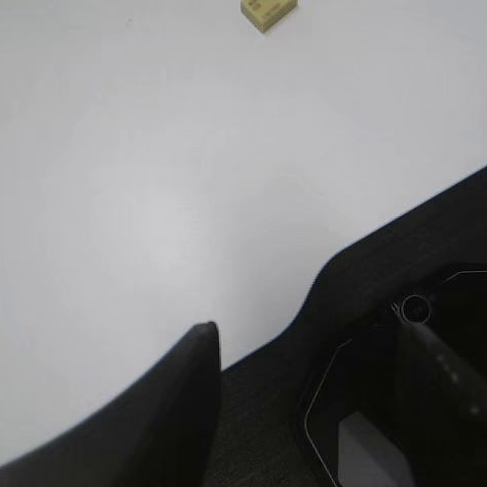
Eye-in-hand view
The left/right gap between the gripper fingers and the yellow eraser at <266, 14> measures 23mm to the left.
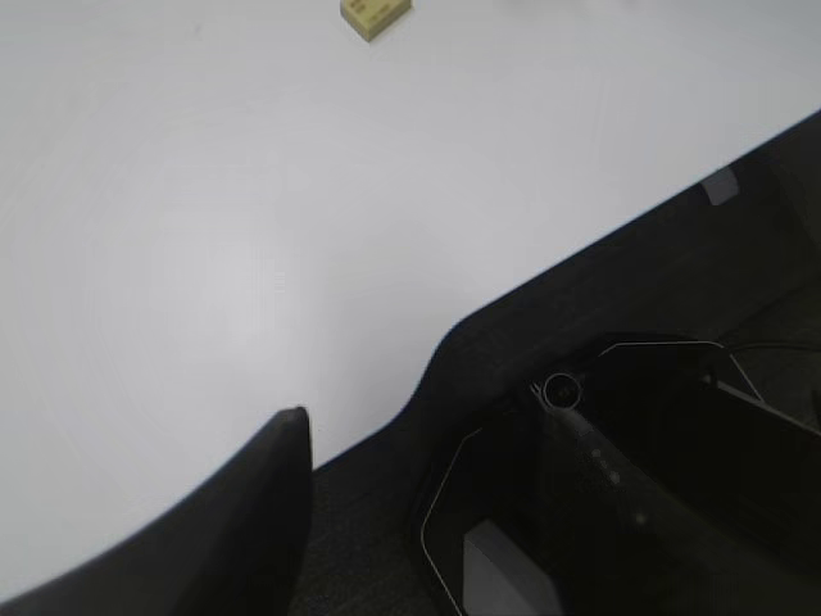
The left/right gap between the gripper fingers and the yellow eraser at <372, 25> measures 23mm to the left.
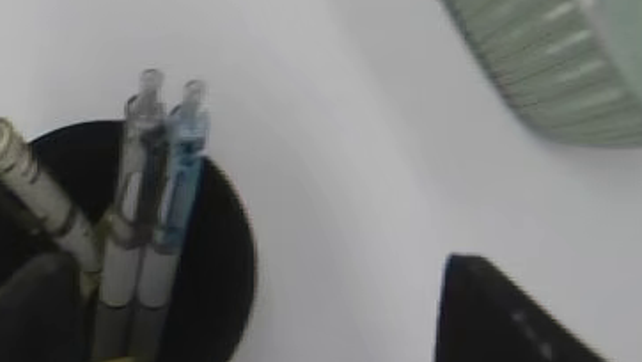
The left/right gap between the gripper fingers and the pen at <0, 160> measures 63mm to the left.
